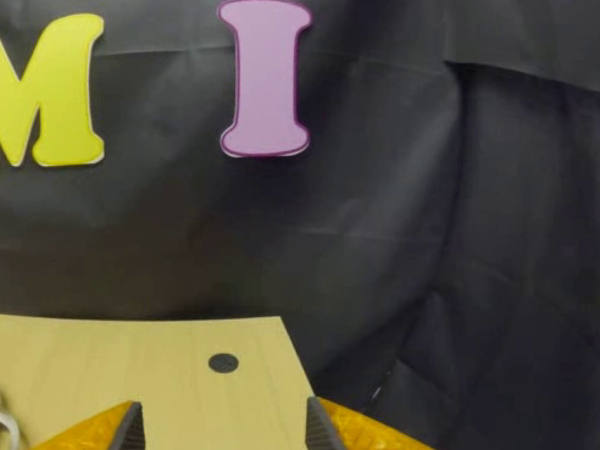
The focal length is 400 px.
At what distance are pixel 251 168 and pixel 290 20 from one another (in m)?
0.333

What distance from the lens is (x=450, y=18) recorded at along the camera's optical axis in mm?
741

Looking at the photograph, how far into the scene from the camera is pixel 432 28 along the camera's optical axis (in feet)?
2.437

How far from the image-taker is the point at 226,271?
796 millimetres

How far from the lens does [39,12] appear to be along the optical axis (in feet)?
1.756

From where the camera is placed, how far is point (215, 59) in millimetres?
651

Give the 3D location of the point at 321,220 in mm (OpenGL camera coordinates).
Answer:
(44, 13, -811)

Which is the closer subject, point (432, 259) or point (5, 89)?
point (5, 89)

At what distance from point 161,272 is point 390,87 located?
0.630 meters

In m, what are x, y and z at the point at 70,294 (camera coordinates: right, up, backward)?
(-0.477, -0.159, -0.730)

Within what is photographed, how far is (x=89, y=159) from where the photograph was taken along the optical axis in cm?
65.7

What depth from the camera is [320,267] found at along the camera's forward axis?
845 mm

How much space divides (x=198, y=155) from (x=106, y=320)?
0.449 m

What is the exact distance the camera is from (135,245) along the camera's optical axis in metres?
0.731

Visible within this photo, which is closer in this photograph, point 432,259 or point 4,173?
point 4,173

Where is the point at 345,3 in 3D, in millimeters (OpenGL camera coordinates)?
(114, 491, -675)

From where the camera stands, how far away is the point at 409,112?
2.591 feet

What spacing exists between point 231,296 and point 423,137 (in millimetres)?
561

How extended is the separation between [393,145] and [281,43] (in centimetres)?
31.7

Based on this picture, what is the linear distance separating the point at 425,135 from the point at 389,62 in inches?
7.32
